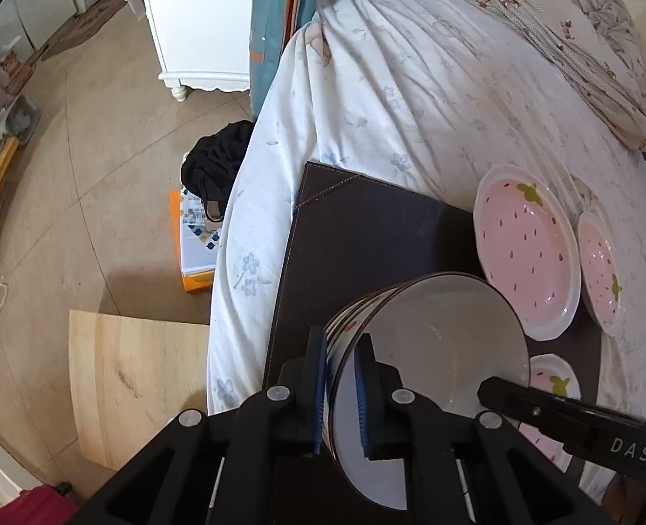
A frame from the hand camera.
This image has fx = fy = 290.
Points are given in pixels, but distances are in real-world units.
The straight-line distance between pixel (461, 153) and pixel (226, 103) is 0.76 m.
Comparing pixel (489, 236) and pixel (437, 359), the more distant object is pixel (489, 236).
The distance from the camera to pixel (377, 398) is 0.08 m.
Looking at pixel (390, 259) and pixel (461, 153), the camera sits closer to pixel (390, 259).
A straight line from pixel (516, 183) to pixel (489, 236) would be 0.09 m long.
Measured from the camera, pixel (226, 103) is 0.76 m away.
